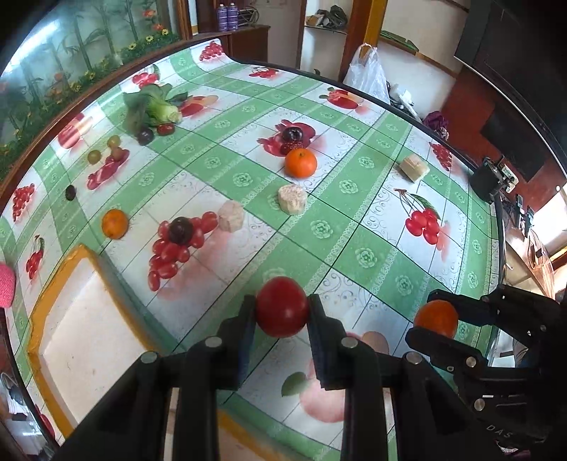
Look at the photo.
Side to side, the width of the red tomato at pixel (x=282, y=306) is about 0.026 meters.
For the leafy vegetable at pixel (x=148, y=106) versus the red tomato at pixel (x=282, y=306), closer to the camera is the red tomato.
